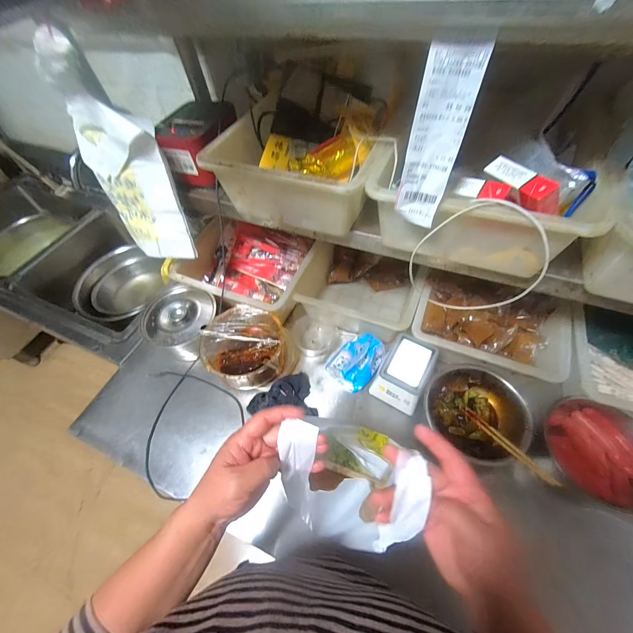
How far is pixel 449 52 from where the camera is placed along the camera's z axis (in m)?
0.28

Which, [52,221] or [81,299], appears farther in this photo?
[52,221]

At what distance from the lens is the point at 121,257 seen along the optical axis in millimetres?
1202

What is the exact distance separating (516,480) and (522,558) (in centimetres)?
13.6

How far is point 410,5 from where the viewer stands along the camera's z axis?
0.26 meters

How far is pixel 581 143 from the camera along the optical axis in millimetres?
445

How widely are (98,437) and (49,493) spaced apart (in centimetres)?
143.4

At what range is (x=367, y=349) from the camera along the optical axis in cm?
65.8

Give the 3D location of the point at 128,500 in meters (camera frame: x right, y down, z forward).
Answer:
(-0.909, 0.886, 1.427)

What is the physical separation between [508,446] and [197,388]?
0.65 meters

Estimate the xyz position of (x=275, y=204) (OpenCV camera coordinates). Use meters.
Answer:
(-0.069, -0.189, 0.500)

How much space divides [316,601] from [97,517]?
1621 millimetres

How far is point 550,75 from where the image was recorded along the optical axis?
1.379ft

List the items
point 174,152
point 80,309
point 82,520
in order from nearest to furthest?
1. point 174,152
2. point 80,309
3. point 82,520

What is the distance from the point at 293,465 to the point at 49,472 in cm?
197.4

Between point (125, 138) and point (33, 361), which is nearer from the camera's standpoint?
point (125, 138)

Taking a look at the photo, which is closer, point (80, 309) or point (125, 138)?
point (125, 138)

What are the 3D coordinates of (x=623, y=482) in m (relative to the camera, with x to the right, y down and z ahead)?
(0.508, 0.274, 0.490)

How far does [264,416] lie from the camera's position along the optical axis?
0.30m

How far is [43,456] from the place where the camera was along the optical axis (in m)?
1.60

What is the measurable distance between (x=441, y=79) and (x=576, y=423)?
0.63 metres

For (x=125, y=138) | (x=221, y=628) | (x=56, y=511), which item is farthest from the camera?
(x=56, y=511)

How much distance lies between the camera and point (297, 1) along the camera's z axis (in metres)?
0.29
